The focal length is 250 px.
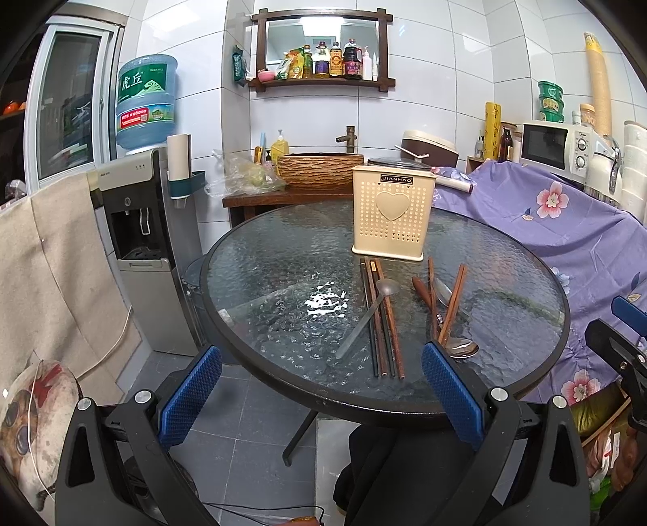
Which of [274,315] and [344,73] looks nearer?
[274,315]

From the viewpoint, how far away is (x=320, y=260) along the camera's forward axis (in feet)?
1.43

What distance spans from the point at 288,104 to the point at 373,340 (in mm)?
1317

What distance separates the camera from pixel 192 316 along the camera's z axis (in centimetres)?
96.3

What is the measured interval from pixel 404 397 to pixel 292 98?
55.03 inches

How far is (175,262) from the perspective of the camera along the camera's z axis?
84.7cm

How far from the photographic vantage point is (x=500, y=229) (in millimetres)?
716

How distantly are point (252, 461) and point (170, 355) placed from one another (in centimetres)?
70.8

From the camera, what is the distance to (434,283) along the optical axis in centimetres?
32.5

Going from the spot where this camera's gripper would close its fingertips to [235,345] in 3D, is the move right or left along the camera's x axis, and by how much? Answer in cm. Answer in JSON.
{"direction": "left", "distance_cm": 9.7}

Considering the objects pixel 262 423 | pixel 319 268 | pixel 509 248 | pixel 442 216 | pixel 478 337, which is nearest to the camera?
pixel 478 337

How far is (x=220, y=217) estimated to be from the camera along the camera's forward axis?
1.01 m

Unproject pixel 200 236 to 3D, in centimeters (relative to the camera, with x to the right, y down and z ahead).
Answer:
(-57.6, -16.5, 106.3)

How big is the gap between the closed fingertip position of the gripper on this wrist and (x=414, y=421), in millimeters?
132

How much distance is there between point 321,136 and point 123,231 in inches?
42.56

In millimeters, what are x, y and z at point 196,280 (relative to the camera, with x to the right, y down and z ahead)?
(-484, 33, 865)

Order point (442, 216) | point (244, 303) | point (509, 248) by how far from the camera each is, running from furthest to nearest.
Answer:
1. point (442, 216)
2. point (509, 248)
3. point (244, 303)

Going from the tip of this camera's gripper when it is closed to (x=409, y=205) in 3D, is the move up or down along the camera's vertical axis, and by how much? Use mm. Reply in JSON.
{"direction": "up", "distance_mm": 145}

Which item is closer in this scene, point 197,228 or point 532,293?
point 532,293

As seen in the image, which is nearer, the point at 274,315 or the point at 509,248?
the point at 274,315

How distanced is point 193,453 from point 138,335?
64.6cm

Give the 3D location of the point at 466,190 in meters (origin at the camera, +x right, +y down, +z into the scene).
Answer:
(0.555, -0.315, 0.811)

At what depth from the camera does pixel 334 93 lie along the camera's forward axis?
107.7cm

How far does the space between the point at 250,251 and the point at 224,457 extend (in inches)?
29.41

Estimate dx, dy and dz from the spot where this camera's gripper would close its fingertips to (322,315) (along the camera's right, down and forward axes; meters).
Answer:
(-0.001, 0.020, 0.174)

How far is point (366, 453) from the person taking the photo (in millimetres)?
305

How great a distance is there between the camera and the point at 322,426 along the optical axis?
759mm
